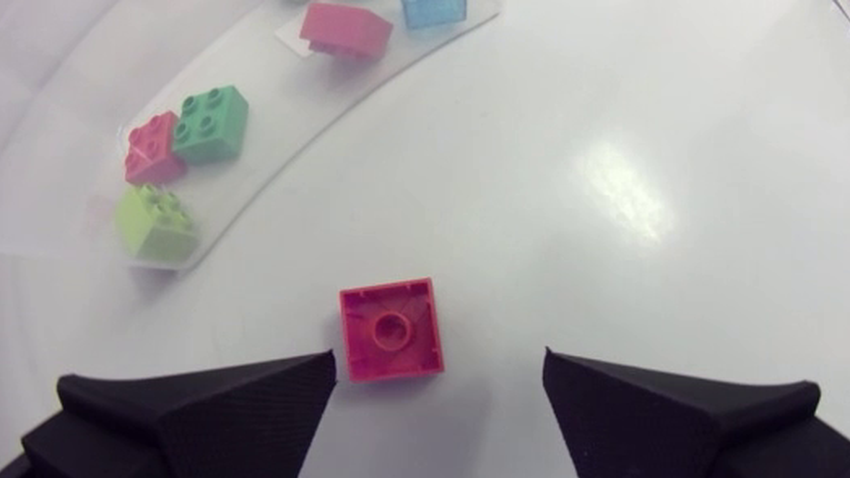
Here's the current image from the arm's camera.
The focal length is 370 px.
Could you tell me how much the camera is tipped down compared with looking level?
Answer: 75 deg
